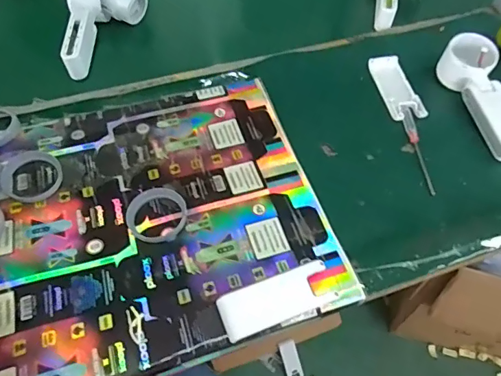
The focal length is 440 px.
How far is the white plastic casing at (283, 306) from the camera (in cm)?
38.8
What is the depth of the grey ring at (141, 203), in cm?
44.1
